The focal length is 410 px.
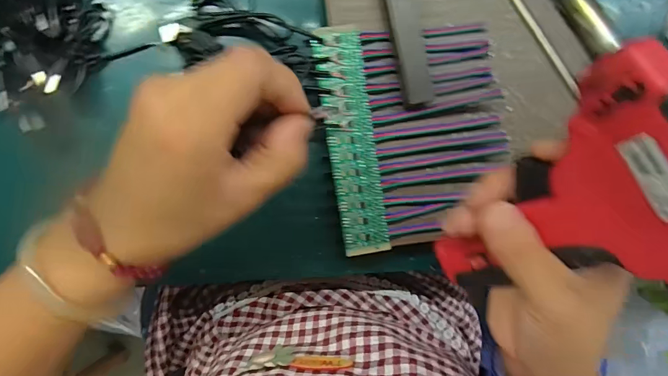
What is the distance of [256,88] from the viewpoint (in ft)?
0.545

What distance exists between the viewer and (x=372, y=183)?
30.6 centimetres

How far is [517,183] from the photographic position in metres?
0.214

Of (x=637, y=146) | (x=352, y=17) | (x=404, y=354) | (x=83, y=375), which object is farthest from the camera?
(x=83, y=375)

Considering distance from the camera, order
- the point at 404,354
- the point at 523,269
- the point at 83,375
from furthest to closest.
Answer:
the point at 83,375
the point at 404,354
the point at 523,269

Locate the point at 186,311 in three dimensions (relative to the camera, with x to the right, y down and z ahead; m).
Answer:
(-0.152, 0.128, 0.424)

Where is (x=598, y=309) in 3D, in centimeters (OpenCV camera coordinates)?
(12.9, 5.9, 20.1)

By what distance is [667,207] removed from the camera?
157 mm

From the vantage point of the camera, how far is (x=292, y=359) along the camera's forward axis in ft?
0.885

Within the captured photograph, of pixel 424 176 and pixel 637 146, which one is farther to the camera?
pixel 424 176

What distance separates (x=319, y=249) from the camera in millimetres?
334

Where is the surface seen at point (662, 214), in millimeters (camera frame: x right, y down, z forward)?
(126, 10, 159)

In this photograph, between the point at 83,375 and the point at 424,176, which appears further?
the point at 83,375

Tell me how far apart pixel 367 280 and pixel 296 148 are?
9.40 inches

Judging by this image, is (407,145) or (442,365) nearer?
(442,365)

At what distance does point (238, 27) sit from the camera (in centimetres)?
32.8

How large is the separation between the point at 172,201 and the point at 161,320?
10.83 inches

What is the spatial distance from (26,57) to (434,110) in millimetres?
290

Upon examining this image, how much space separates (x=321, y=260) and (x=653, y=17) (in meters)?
0.356

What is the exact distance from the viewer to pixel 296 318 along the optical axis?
32.4cm

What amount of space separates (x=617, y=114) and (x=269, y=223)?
0.240 m

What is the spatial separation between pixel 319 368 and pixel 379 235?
102 mm

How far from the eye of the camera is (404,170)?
1.014 feet
